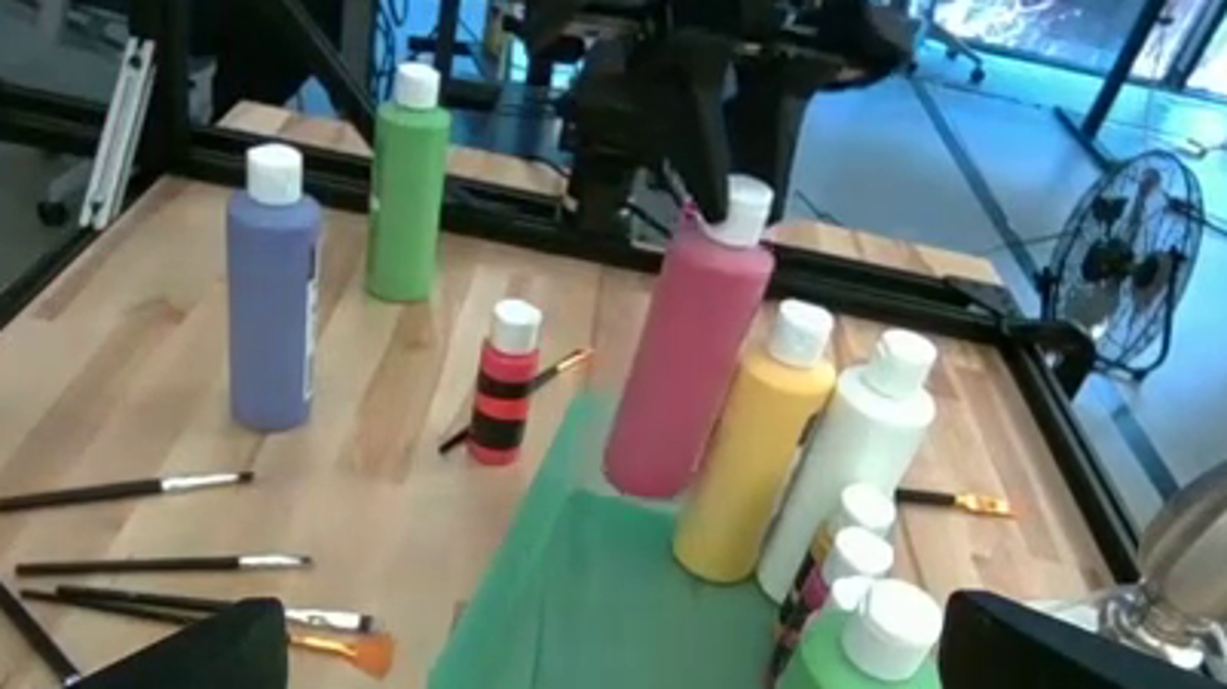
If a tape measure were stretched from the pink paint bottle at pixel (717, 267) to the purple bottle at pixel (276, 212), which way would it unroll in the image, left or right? left
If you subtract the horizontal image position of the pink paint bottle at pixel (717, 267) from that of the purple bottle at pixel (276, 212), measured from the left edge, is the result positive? no
